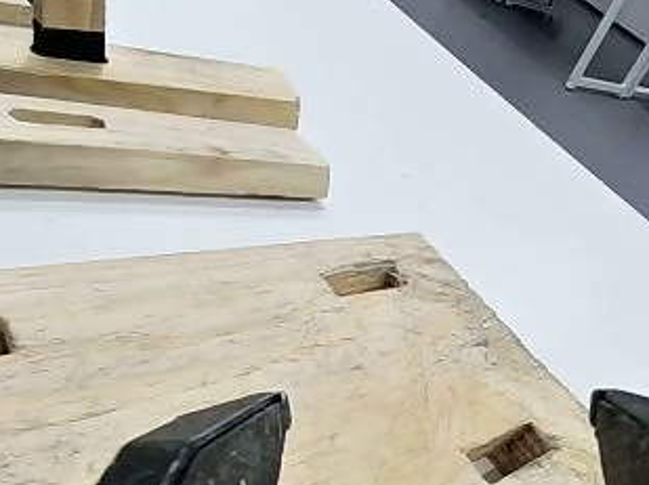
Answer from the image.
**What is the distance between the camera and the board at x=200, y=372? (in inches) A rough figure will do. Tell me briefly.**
The board at x=200, y=372 sits about 7 inches away.

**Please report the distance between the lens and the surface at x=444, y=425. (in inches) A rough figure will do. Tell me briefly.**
That's 8 inches.

